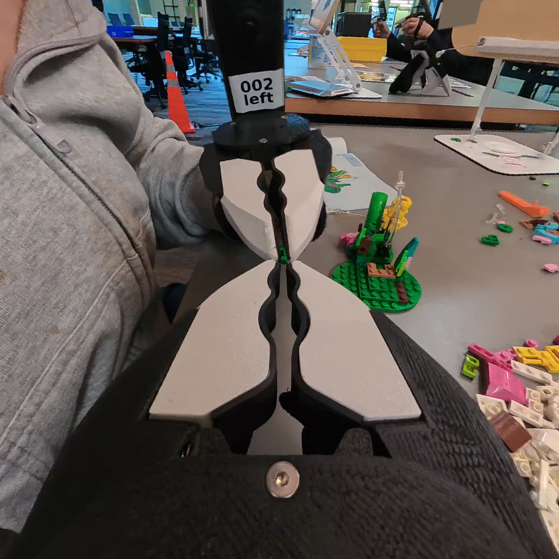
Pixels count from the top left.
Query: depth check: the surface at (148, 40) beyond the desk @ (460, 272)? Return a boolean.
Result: true
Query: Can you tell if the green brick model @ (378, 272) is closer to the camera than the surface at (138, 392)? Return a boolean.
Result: false
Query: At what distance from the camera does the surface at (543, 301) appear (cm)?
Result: around 24.6 centimetres
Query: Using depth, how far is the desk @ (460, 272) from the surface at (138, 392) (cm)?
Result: around 29.7 centimetres
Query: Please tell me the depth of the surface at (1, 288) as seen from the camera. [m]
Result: around 0.126 metres
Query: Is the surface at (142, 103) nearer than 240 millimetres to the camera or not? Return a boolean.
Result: false
